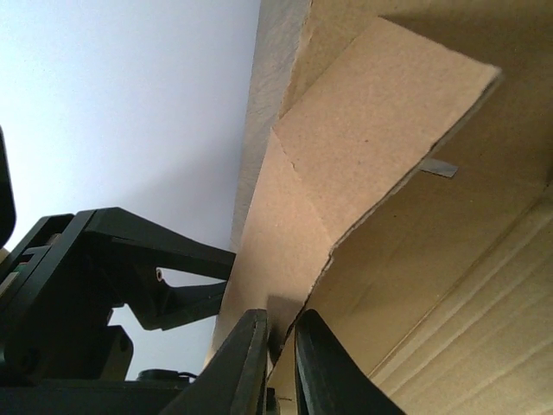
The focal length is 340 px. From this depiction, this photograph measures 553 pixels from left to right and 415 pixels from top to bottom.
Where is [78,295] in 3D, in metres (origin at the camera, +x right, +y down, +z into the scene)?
(-0.075, 0.033, 0.128)

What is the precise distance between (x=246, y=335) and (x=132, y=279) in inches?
3.50

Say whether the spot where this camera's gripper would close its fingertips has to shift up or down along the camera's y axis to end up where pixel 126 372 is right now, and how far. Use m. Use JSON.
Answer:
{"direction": "down", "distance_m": 0.041}

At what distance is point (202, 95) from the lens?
0.622 metres

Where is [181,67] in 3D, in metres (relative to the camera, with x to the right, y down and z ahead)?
(-0.168, -0.254, 0.606)

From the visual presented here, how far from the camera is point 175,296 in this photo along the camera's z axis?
166 millimetres

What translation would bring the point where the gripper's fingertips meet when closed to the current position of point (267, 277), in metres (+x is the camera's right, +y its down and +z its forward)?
(-0.004, -0.014, 0.004)

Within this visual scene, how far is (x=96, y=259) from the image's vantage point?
141mm

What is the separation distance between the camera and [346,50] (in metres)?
0.083

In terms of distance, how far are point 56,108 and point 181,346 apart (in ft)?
1.612

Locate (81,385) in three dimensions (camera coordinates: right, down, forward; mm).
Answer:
(-52, 48, 90)

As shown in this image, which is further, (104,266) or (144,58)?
(144,58)

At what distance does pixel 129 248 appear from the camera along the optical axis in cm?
13.5

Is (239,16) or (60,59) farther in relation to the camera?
(239,16)

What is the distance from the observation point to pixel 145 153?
23.78 inches

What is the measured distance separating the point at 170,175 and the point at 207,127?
112 mm

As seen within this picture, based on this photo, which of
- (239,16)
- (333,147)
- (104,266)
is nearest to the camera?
(333,147)

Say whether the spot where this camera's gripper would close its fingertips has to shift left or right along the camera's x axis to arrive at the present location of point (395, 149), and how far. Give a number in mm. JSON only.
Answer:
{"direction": "right", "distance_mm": 20}

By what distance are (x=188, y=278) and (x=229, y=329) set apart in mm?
539

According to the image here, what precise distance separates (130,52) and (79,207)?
0.283 m

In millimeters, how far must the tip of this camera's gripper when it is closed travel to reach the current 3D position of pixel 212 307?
69

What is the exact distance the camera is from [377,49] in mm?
74

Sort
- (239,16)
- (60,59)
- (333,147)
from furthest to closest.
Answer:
(239,16) → (60,59) → (333,147)

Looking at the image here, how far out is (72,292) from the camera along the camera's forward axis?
0.124 meters

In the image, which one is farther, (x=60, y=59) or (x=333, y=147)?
(x=60, y=59)

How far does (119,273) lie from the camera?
14.4 cm

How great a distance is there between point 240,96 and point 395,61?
1.996ft
